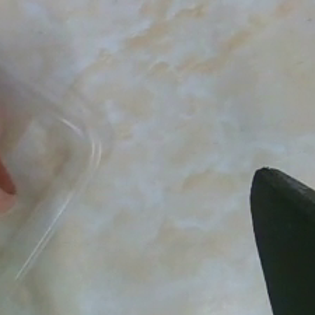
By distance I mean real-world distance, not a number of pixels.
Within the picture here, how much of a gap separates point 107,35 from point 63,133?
2.62 inches

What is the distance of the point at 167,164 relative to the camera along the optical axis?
0.367 metres

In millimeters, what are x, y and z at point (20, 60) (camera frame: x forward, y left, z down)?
(372, 87, -61)

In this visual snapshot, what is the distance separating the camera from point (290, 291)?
0.420 feet

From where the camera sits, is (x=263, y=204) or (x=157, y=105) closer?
(x=263, y=204)

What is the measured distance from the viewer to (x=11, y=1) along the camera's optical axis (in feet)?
1.225

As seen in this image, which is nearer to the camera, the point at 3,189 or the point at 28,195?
the point at 3,189

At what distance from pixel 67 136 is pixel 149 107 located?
0.173ft

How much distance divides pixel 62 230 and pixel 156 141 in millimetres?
78

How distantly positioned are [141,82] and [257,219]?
0.228 metres

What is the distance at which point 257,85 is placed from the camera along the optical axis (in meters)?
0.366

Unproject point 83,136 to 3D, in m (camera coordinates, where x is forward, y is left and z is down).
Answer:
(0.369, 0.046, -0.013)

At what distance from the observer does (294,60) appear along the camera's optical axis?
1.201 ft

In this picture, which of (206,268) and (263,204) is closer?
(263,204)

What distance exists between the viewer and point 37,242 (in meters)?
0.367

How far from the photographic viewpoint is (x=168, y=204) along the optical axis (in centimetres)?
36.6

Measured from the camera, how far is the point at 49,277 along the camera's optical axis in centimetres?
36.7
